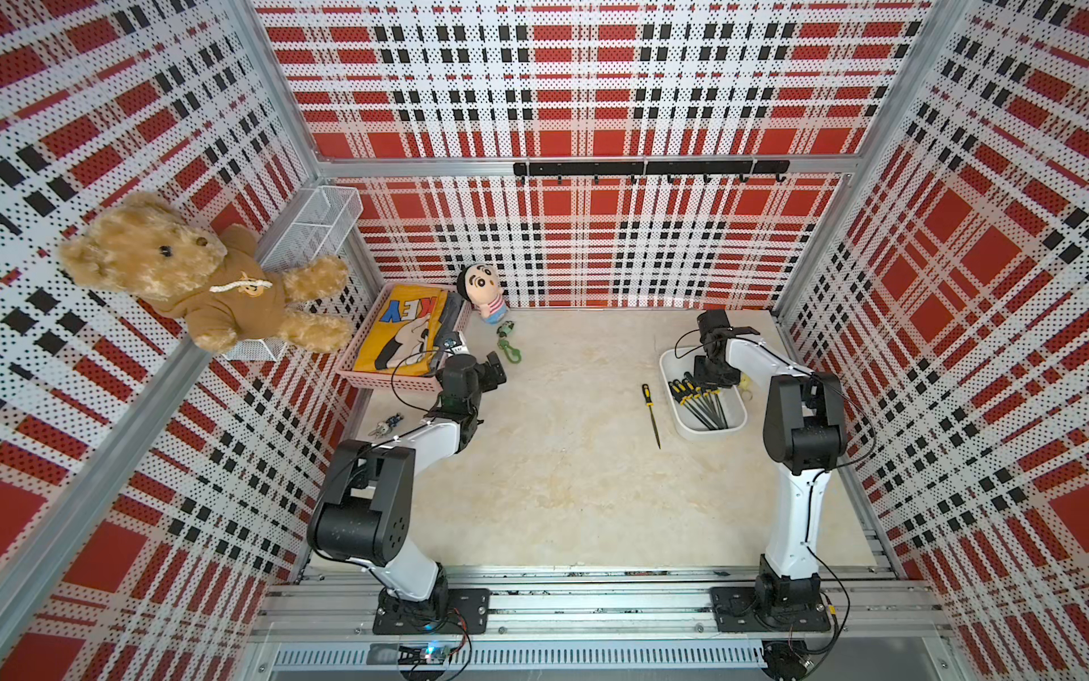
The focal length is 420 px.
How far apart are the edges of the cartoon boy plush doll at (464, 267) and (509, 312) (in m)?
0.174
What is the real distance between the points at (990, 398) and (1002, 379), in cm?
3.6
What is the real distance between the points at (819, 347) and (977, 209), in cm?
47.8
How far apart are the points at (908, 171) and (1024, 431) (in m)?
0.517
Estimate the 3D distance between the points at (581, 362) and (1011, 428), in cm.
81.7
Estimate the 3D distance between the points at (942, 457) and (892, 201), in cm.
51.5
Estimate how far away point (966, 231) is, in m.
0.698
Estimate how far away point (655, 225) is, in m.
1.073
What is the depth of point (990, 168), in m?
0.660
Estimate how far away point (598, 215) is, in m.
1.051
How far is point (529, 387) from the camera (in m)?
1.064
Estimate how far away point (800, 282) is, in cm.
115.7
